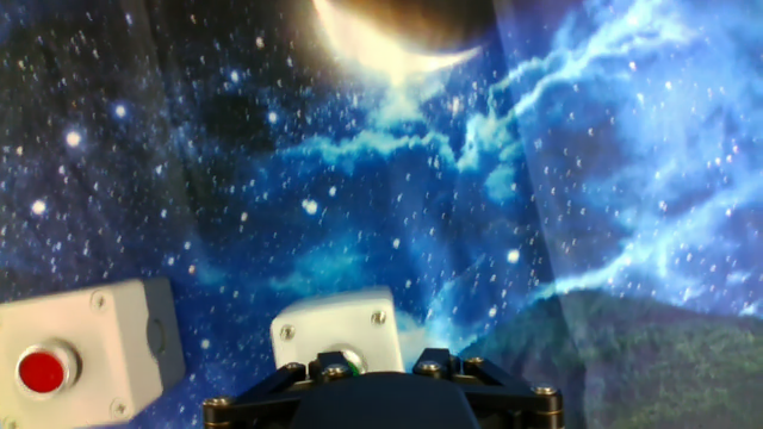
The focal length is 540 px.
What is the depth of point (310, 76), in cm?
37.4
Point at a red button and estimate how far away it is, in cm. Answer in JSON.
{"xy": [41, 368], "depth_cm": 28.2}
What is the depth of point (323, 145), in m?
0.38
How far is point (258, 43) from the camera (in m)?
0.37
